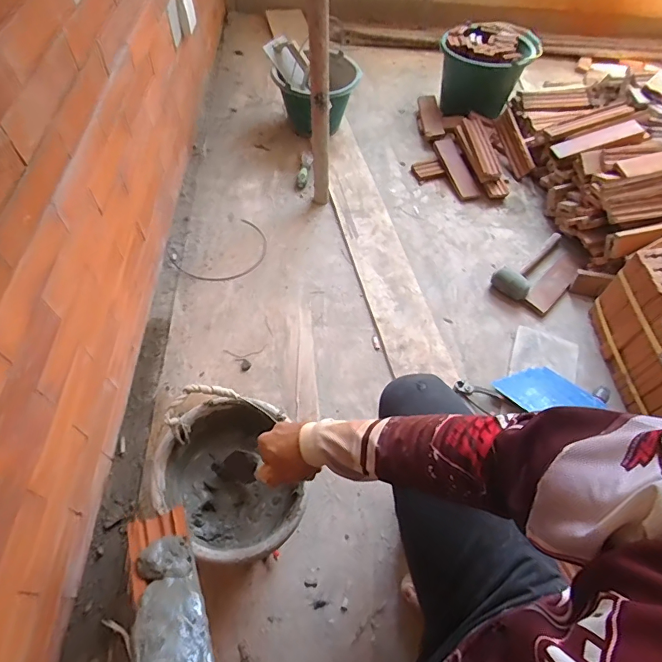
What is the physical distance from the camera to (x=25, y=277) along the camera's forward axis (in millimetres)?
583

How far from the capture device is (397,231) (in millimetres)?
1257

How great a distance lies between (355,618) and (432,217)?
39.98 inches

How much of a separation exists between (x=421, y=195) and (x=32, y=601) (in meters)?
1.290

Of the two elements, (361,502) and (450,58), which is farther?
(450,58)

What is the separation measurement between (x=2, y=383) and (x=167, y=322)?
503mm

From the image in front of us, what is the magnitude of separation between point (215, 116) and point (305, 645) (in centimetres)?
149.7

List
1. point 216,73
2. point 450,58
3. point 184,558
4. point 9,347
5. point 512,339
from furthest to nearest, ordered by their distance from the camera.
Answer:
point 216,73 → point 450,58 → point 512,339 → point 9,347 → point 184,558

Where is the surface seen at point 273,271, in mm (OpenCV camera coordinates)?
(-149, -155, 1150)

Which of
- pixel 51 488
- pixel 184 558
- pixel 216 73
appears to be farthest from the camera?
pixel 216 73

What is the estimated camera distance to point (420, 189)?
1.366m

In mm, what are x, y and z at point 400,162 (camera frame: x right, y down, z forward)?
(223, -543, 1426)

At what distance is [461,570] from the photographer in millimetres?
561

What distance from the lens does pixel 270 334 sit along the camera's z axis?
3.407ft

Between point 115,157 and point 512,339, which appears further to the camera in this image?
point 512,339

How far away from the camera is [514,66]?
1336 millimetres

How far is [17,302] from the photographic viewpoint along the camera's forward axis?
56.7cm

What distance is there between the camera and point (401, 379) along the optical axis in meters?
0.685

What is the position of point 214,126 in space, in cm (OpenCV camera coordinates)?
(-38.6, -67.7, 146.7)

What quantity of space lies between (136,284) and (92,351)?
25.1 centimetres

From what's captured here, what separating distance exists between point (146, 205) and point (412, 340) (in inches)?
27.26

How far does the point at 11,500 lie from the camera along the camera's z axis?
569 mm

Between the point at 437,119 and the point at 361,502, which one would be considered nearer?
the point at 361,502
